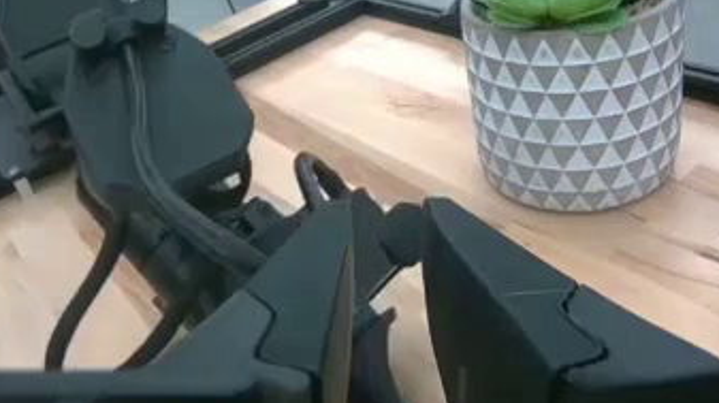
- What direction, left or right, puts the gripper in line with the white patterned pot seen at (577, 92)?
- right
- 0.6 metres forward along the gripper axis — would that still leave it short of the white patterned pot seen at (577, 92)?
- no
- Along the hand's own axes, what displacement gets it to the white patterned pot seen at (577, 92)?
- right: 0.135 metres; down: 0.078 metres; forward: 0.276 metres
